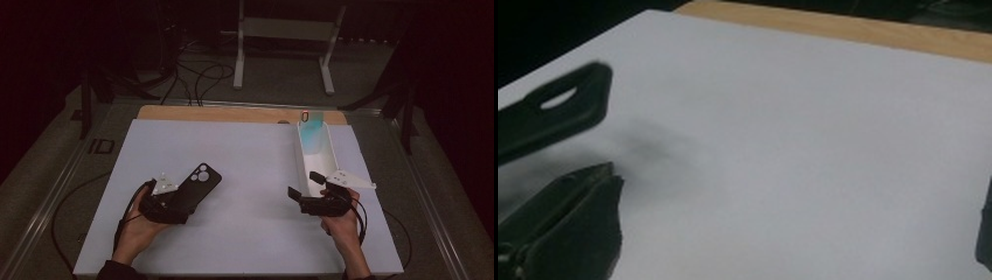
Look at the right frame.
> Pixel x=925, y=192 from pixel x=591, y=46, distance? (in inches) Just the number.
19.1
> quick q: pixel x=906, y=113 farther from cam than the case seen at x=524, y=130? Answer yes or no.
Yes
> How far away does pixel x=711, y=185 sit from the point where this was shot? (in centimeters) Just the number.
31.7
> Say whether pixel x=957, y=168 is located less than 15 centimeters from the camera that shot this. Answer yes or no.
No
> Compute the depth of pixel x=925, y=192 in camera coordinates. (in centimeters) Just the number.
27.1
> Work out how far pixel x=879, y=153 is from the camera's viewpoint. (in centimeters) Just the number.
31.0
